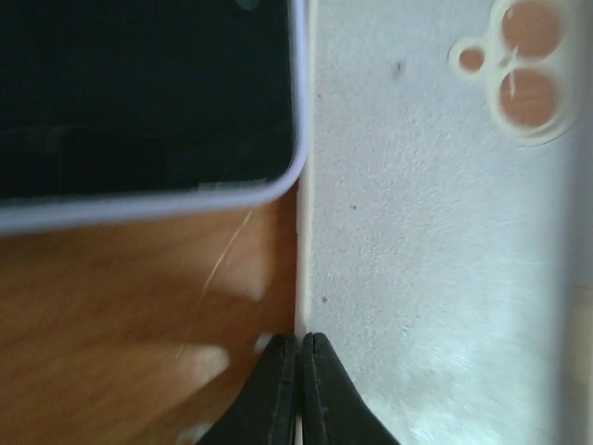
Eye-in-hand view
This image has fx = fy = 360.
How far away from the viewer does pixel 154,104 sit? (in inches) The camera is 2.6 inches from pixel 154,104.
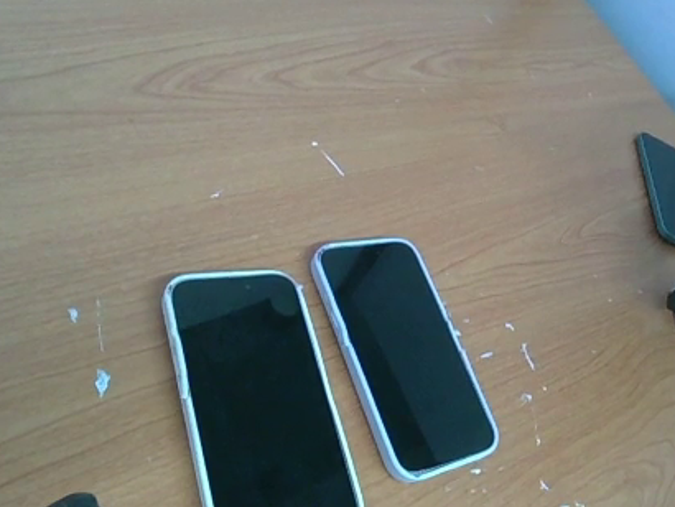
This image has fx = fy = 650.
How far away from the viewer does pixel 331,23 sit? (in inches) The camera is 21.6 inches from pixel 331,23.
